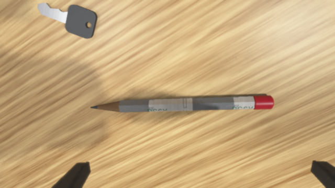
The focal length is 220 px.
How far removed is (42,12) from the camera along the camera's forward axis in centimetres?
14.6

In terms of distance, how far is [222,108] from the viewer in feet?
0.505

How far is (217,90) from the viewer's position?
0.159m

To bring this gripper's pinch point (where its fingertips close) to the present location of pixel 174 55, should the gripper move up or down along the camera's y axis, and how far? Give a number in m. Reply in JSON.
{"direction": "up", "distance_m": 0.058}

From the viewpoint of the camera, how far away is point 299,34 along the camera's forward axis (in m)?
0.143

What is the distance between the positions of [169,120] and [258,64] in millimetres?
75

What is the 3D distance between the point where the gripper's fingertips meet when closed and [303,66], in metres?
0.107

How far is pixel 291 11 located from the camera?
0.139 m

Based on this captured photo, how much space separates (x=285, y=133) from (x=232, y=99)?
0.053 meters

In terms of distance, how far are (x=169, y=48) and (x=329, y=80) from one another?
11.2 cm

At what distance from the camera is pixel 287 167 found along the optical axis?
0.582 feet

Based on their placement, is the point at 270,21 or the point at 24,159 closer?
the point at 270,21

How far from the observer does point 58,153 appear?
0.612 ft

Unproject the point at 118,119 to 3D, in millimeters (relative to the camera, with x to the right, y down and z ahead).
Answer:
(-39, 20, 172)

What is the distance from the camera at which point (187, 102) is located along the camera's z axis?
0.155 m

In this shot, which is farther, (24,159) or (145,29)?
(24,159)

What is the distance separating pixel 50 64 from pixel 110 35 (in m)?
0.050

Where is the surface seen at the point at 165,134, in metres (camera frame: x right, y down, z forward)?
(-0.002, 0.032, 0.174)

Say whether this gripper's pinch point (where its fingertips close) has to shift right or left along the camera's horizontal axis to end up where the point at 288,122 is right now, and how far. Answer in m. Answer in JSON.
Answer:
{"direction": "right", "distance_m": 0.076}

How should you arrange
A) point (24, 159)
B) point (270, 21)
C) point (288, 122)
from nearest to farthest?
point (270, 21) < point (288, 122) < point (24, 159)

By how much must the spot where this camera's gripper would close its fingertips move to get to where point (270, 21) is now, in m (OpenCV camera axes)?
(0.052, -0.078, 0.046)

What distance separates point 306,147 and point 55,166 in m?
0.207

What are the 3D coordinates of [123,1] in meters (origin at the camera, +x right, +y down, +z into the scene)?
(-0.028, -0.060, 0.143)

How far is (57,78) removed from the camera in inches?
6.44

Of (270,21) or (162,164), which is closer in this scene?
(270,21)

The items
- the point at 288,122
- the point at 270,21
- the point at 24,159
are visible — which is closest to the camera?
the point at 270,21

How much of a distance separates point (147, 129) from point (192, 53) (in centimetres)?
6.9
